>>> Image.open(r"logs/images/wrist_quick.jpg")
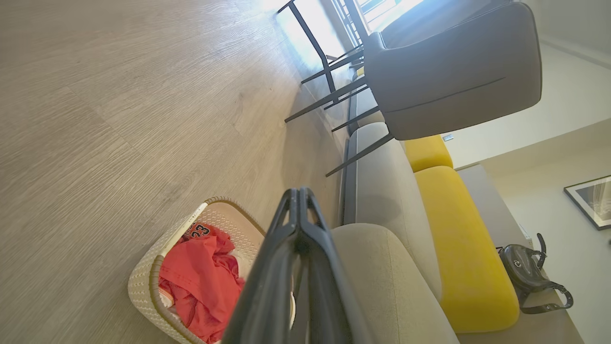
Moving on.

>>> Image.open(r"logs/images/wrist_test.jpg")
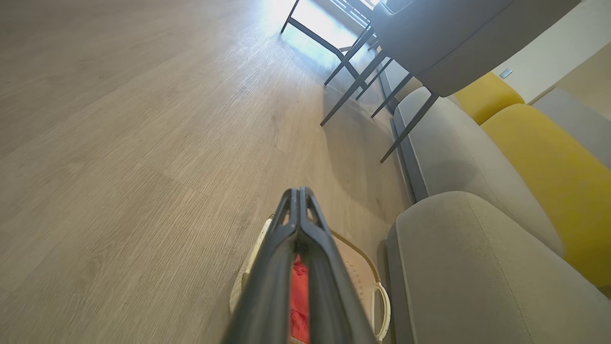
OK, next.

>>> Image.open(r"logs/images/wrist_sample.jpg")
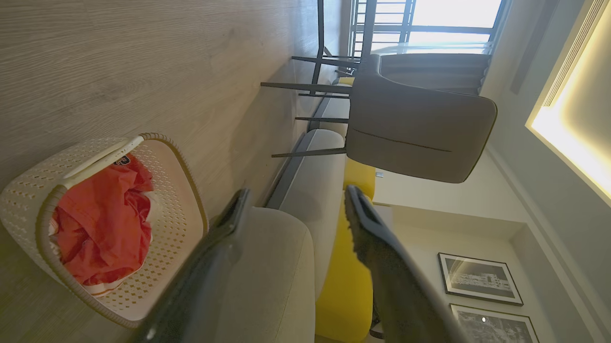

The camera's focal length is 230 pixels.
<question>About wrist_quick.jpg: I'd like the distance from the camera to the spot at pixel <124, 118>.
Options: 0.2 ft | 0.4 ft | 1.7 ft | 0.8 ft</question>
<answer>1.7 ft</answer>
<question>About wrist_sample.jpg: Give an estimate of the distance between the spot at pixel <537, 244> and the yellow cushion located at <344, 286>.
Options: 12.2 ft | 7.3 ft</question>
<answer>7.3 ft</answer>
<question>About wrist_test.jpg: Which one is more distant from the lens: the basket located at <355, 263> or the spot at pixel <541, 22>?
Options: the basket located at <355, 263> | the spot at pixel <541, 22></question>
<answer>the spot at pixel <541, 22></answer>
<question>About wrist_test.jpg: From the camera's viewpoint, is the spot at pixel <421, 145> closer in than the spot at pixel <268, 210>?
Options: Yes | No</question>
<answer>No</answer>
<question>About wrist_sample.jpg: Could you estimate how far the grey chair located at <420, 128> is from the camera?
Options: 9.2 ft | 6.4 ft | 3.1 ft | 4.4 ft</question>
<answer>3.1 ft</answer>
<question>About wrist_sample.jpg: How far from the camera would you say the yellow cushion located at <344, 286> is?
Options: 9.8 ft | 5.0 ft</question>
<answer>5.0 ft</answer>
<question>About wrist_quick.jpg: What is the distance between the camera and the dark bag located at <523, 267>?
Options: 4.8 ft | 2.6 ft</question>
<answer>4.8 ft</answer>
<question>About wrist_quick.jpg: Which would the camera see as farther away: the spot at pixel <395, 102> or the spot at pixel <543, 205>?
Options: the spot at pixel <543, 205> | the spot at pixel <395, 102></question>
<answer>the spot at pixel <543, 205></answer>
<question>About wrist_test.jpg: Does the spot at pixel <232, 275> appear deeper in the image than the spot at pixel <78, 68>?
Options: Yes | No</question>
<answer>No</answer>
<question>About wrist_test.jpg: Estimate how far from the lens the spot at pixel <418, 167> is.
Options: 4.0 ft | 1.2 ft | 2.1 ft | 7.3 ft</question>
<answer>4.0 ft</answer>
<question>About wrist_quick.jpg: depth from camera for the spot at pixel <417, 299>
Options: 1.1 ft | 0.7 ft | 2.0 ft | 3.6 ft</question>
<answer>2.0 ft</answer>
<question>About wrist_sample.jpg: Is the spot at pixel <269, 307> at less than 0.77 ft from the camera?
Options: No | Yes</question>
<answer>No</answer>
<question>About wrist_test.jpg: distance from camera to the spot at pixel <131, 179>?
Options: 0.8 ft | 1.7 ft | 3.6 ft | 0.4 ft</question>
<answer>1.7 ft</answer>
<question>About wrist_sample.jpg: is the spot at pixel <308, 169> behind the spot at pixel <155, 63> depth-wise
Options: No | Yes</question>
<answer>Yes</answer>
